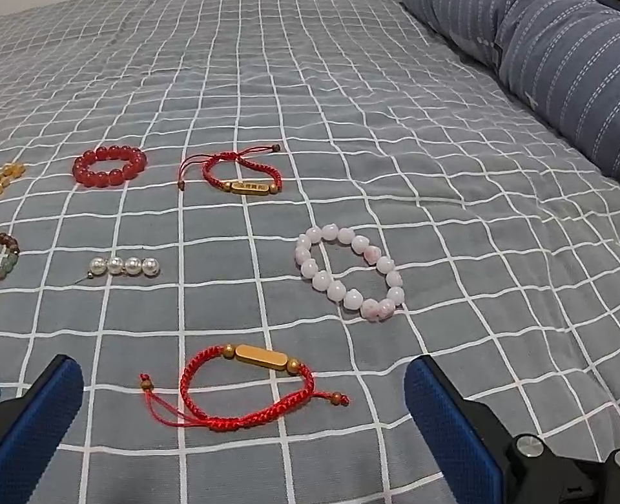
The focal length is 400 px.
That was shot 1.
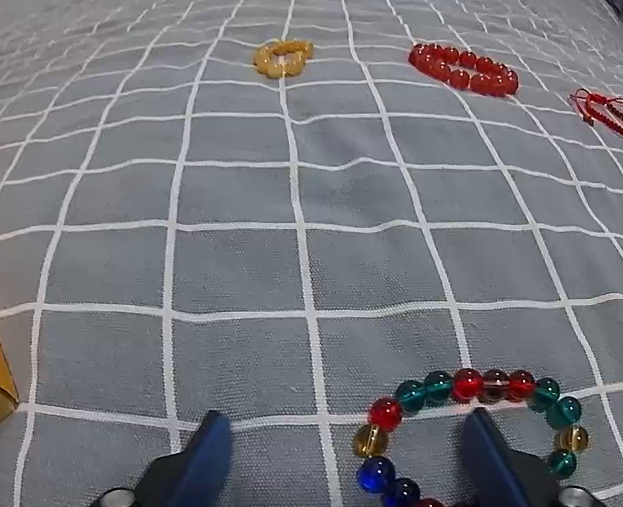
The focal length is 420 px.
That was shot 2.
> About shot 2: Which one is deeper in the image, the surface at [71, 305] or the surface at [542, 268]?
surface at [542, 268]
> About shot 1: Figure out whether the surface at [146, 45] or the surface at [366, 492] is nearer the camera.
surface at [366, 492]
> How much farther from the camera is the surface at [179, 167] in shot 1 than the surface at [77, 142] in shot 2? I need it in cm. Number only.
15.0
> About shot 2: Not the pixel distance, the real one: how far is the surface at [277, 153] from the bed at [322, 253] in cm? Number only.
5.8
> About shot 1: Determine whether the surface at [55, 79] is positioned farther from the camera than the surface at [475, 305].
Yes
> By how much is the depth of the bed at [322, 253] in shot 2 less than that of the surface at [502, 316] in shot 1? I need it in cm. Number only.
9.9
